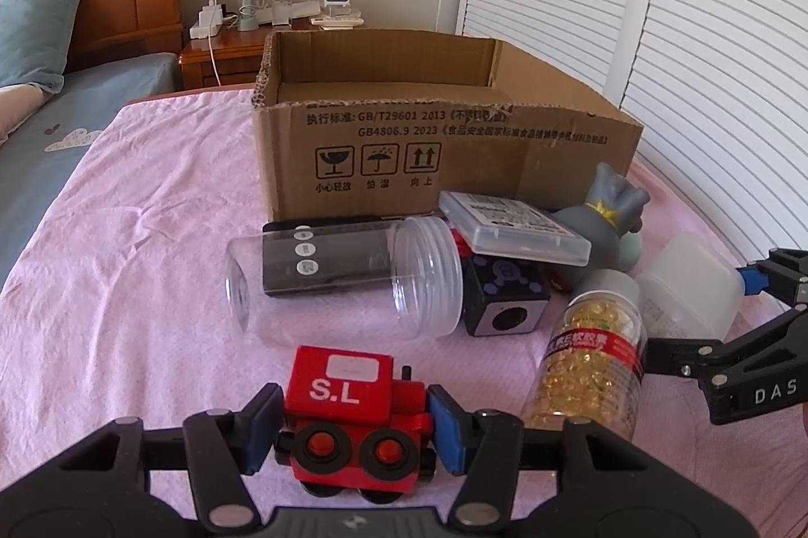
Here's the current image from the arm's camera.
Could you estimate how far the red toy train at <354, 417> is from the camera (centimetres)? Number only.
12.6

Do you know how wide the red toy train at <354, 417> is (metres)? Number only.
0.047

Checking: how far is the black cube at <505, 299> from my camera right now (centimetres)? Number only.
17.5

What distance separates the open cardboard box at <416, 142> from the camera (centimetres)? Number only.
21.0

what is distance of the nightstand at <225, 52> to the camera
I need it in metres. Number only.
0.775

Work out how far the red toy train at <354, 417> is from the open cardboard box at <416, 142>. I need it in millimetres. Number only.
149

